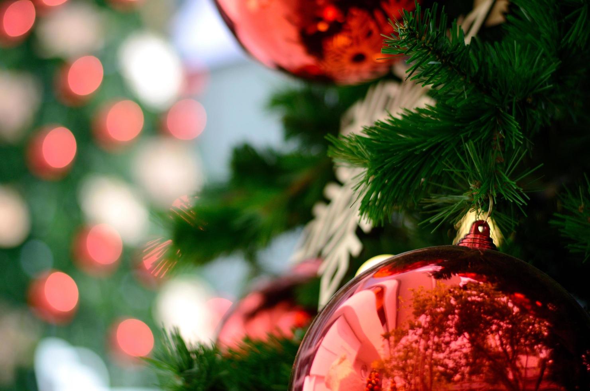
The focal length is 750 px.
nearest pick (the ornament cap at column 478, row 237, the red christmas ornament ball at column 269, row 309) = ornament cap
the ornament cap at column 478, row 237 - width (m) = 0.013
